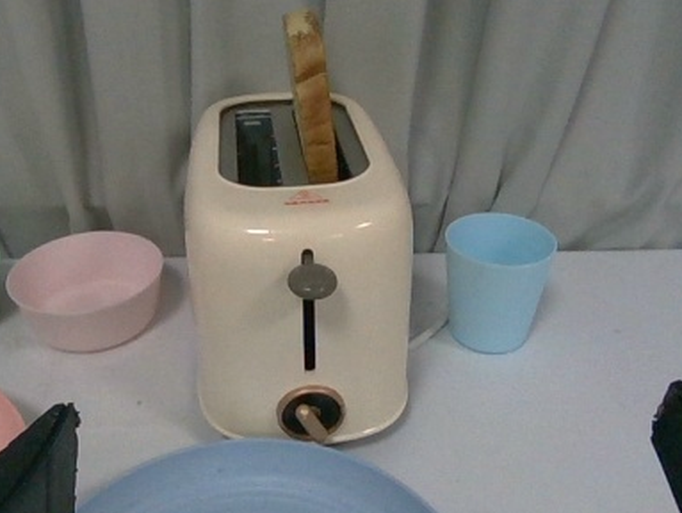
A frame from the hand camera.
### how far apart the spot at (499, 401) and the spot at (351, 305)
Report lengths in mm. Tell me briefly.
The spot at (499, 401) and the spot at (351, 305) sit about 167 mm from each other.

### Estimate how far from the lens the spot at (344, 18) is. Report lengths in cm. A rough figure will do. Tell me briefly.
Measured from the camera, the spot at (344, 18) is 51 cm away.

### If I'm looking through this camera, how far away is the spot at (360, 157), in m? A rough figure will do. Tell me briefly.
The distance between the lens and the spot at (360, 157) is 0.44 m.

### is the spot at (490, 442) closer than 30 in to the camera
Yes.

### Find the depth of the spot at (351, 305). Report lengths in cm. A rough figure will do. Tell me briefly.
Relative to the camera, the spot at (351, 305) sits at a depth of 39 cm.

